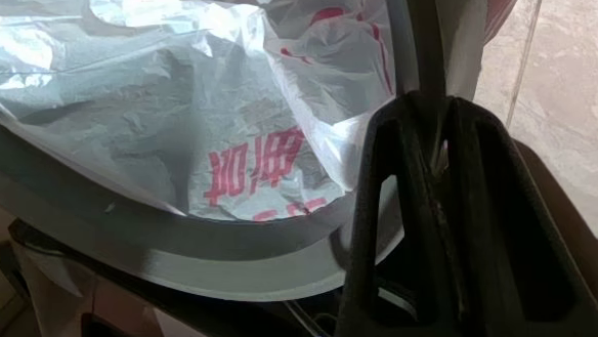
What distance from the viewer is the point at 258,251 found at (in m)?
0.208

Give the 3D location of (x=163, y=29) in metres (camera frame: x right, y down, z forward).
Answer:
(-0.040, -0.042, 0.204)

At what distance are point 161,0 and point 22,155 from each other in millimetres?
97

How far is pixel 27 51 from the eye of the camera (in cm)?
22.7

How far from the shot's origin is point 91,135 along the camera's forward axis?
0.769 feet

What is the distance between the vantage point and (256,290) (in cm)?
21.0

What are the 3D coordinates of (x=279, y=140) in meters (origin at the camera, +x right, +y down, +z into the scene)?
(-0.006, -0.008, 0.196)

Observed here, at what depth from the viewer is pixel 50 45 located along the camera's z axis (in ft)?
0.733

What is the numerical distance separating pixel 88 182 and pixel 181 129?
0.186ft

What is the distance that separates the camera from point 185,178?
226 millimetres

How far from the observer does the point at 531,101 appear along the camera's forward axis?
465 millimetres

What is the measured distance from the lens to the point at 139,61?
214 millimetres

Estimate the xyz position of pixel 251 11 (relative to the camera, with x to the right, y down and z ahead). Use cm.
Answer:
(-1.3, -4.3, 18.4)

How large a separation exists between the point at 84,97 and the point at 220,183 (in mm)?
56

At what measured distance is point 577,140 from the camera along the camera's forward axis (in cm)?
47.0
